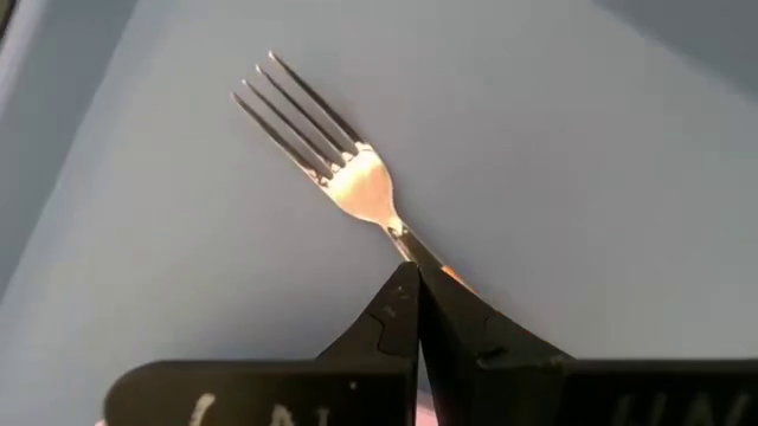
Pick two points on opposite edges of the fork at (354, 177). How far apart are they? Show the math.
Physical span ≈ 2.3 cm
Opposite edges: (332, 200), (377, 155)
Apparent span = √((377 - 332)² + (200 - 155)²) = 64 px
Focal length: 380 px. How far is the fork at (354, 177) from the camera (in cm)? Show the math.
Depth = focal length · physical span / apparent span = 380 · 2.3 / 64 = 13.7 cm
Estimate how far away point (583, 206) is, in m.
0.132
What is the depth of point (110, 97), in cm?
15.1
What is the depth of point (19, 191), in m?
0.160
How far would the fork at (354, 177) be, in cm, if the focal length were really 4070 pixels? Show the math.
Depth = focal length · physical span / apparent span = 4070 · 2.3 / 64 = 146.3 cm
